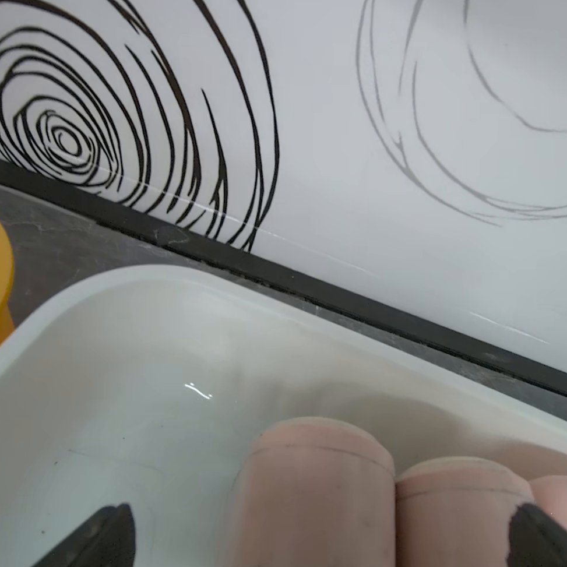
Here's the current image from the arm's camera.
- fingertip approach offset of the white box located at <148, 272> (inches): 3.6
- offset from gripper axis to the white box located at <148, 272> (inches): 3.0 left, 0.9 up
